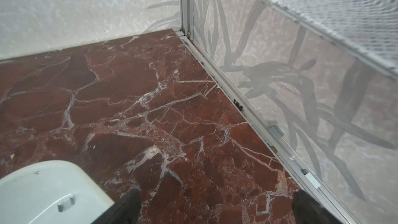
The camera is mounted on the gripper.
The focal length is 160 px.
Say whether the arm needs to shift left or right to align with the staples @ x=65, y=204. left
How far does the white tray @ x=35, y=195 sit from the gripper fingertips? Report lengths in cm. ~21.4 cm
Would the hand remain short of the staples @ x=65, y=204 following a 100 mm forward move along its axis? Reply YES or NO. NO
